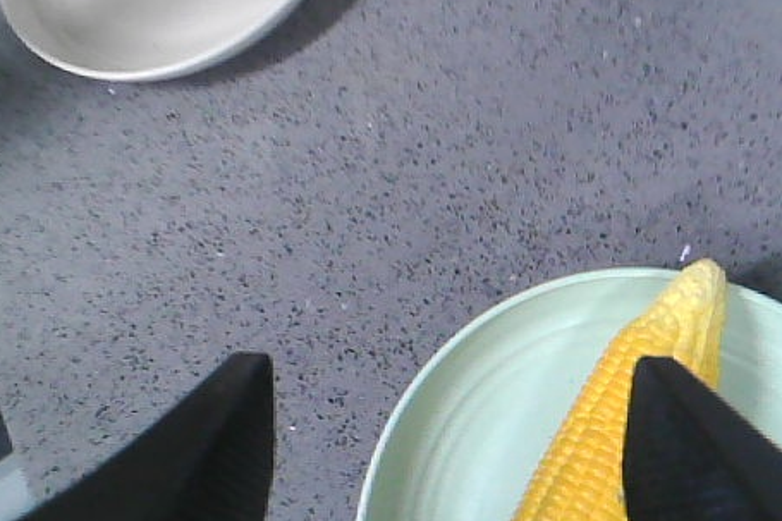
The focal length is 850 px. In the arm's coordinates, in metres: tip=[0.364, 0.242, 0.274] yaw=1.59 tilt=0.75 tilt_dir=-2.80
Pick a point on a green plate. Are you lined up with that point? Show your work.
Green plate: pixel (473, 425)
Spot straight below the gripper: (590, 460)
Offset right in the image ≈ -0.047 m
Offset up in the image ≈ 0.013 m
Image right, in the arm's axes = (cos(yaw), sin(yaw)) = (cos(1.59), sin(1.59)) = (-0.019, 1.000)
Image up, in the arm's axes = (-sin(yaw), cos(yaw)) = (-1.000, -0.019)
Move = offset right × image right + offset up × image up = -0.047 × (-0.019, 1.000) + 0.013 × (-1.000, -0.019) = (-0.012, -0.047) m
New position = tip + move = (0.364, 0.242) + (-0.012, -0.047) = (0.352, 0.195) m
Distance to move = √((-0.012)² + (-0.047)²) = 0.049 m
Lined up (within 0.02 m)? 0.049 ≥ 0.02, so no
